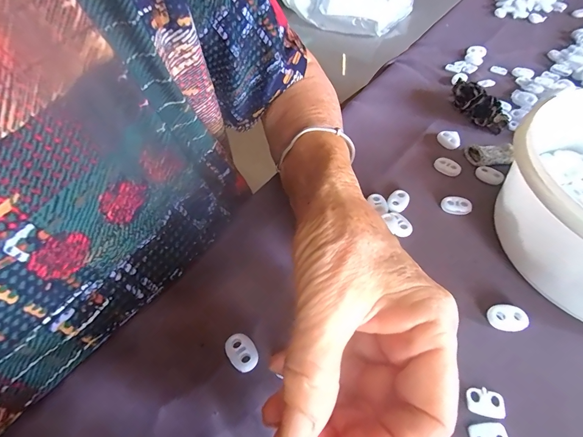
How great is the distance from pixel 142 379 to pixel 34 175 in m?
0.12

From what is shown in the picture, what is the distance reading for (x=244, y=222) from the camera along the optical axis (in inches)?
10.19

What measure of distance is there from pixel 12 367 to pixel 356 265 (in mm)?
172

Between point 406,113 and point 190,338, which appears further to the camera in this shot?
point 406,113

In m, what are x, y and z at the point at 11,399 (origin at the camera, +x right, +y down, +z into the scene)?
(-0.138, 0.090, 0.174)

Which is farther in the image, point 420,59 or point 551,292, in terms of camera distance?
point 420,59

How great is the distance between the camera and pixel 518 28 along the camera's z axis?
452 mm

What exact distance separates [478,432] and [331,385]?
3.95 inches

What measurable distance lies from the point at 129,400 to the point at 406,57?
1.430ft

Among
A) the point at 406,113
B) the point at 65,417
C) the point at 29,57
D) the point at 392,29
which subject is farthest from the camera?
the point at 392,29

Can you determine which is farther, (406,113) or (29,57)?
(406,113)

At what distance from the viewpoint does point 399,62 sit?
15.69 inches

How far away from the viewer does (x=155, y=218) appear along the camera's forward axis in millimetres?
207

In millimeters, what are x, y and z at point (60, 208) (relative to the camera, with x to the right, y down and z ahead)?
(-104, -4, 157)

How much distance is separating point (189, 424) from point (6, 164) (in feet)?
0.48

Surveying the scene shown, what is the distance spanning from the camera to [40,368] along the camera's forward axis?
0.18m

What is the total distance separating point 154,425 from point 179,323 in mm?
53

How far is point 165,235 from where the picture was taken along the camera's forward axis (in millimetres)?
213

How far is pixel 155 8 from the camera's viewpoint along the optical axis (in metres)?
0.18

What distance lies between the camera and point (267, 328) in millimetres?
200

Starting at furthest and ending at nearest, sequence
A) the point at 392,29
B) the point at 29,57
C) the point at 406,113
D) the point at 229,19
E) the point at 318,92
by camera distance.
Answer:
the point at 392,29
the point at 406,113
the point at 318,92
the point at 229,19
the point at 29,57

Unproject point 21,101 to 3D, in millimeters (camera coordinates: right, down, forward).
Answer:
(-105, -46, 137)

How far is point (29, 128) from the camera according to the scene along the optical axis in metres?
0.14
